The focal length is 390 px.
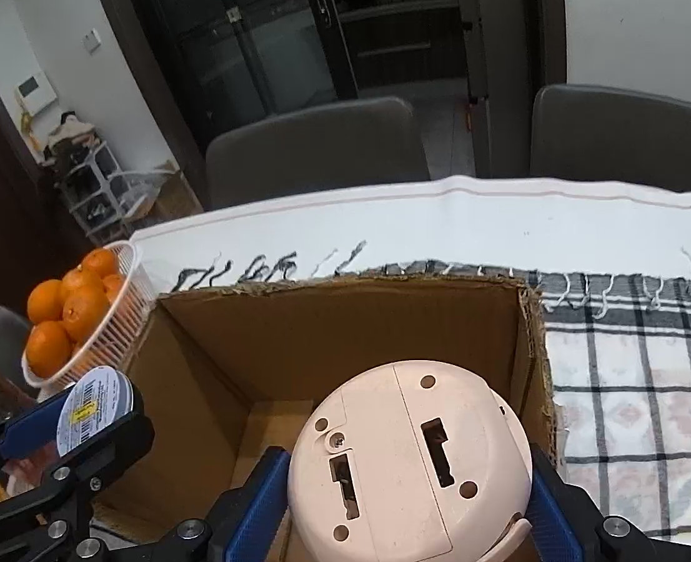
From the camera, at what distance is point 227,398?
0.975 ft

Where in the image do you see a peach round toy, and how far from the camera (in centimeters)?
(410,482), 7.9 centimeters

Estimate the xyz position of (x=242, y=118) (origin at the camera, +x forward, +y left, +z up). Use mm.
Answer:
(1512, 454, 704)

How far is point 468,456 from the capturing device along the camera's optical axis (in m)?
0.078

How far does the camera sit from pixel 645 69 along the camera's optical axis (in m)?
0.826

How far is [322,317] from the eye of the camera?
213 mm

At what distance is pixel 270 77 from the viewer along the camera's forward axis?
1.353 m

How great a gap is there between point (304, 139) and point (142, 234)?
15.29 inches

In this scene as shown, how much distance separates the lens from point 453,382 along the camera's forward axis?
95mm

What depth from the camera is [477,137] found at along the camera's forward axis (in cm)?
151.7

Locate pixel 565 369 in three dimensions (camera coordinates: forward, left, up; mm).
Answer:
(271, -178, -68)

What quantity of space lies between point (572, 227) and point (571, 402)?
0.223m

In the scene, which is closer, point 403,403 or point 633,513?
point 403,403

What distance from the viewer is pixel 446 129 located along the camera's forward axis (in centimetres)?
219.5

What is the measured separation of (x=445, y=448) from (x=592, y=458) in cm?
22.0

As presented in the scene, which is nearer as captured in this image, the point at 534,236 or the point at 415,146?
the point at 534,236

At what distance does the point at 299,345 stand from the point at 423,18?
310.9 cm

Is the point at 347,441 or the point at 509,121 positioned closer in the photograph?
the point at 347,441
